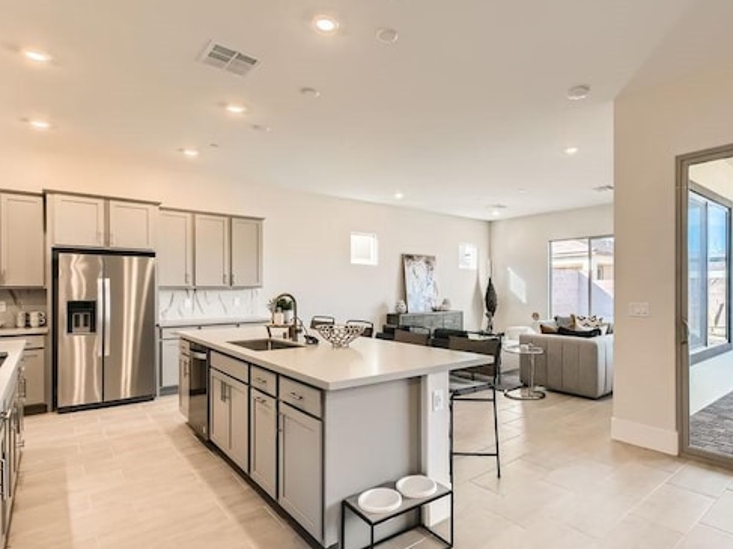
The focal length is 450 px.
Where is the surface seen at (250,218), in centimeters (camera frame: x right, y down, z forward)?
(-159, -78, 649)

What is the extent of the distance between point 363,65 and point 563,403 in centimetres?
397

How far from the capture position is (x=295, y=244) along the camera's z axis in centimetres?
729

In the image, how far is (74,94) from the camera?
13.0 ft

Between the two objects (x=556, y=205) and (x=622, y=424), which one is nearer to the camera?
(x=622, y=424)

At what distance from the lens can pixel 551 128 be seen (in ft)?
14.3

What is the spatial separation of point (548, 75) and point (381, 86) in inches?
50.8

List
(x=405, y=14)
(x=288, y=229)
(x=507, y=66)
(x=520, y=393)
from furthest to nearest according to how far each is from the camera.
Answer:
(x=288, y=229) → (x=520, y=393) → (x=507, y=66) → (x=405, y=14)

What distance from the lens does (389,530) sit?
2313 millimetres

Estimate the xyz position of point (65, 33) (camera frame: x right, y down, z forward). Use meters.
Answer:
(-1.87, -1.51, 3.05)

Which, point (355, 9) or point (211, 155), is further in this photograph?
point (211, 155)

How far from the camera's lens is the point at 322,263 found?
7.60 m

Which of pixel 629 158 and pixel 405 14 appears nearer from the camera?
pixel 405 14

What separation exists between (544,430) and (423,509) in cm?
197

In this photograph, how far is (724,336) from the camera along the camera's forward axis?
11.5ft

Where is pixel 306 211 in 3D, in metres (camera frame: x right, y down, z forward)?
(-0.95, -1.02, 7.45)

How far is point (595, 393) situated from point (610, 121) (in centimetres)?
293

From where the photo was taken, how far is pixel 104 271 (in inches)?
207

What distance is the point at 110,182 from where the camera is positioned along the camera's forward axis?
228 inches

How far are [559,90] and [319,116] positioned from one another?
2.13m

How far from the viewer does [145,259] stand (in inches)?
217

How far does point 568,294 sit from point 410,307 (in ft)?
11.0

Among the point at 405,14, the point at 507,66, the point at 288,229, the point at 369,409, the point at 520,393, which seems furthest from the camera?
the point at 288,229
